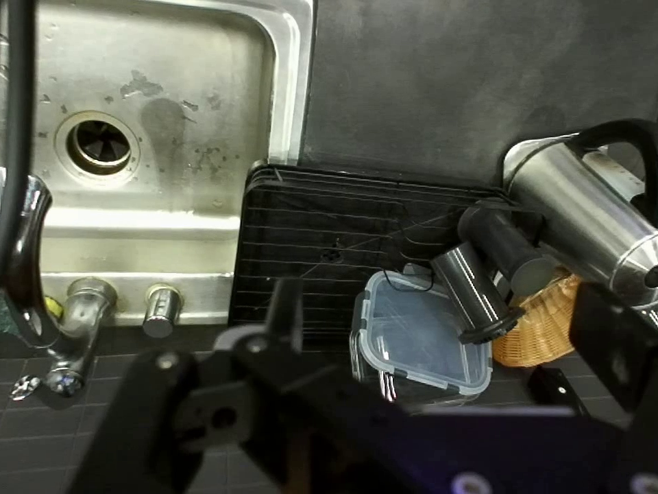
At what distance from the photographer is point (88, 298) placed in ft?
2.181

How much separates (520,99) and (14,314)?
649 millimetres

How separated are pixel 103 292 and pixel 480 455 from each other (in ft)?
2.247

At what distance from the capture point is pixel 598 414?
0.795 meters

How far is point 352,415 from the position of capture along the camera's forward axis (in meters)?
0.086

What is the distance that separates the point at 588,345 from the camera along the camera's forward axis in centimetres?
14.8

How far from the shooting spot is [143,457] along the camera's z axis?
83 mm

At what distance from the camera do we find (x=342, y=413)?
0.087m

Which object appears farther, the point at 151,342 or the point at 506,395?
the point at 506,395

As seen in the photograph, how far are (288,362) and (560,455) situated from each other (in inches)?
2.18

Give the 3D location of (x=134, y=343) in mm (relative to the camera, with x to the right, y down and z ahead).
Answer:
(-279, 139, 734)

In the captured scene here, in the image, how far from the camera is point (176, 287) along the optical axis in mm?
730

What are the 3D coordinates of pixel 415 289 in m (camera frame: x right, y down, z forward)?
(0.129, 0.062, 0.740)

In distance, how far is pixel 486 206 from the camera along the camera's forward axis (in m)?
0.691

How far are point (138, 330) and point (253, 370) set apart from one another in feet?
2.276

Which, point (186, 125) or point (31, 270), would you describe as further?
point (186, 125)

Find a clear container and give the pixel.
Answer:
[422,329]

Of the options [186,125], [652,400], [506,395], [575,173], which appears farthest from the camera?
[506,395]
